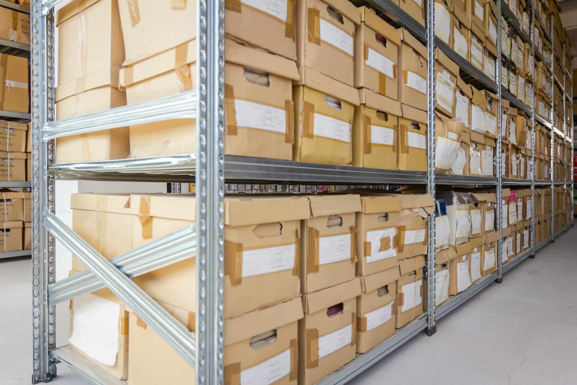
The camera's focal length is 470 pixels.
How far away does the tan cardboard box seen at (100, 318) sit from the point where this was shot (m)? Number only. 1.47
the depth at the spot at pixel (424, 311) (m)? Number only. 2.01
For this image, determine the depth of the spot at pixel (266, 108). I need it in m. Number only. 1.20
